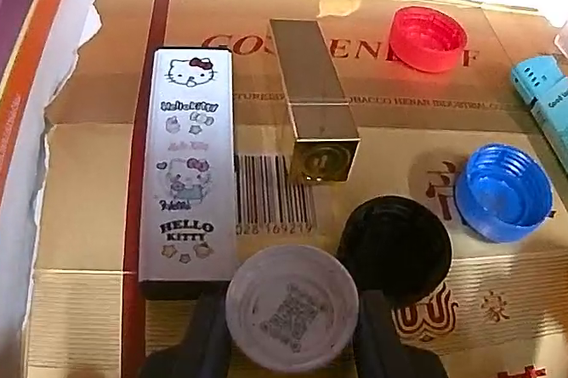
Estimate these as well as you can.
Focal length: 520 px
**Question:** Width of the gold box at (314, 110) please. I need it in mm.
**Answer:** 18 mm

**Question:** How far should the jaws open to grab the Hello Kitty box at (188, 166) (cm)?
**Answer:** 2.4 cm

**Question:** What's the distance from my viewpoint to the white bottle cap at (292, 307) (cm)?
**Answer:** 12.2 cm

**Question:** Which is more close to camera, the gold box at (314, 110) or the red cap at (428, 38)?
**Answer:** the gold box

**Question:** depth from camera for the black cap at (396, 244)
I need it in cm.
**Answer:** 13.4 cm

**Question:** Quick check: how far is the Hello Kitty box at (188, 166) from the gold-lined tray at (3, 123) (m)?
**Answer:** 0.053 m

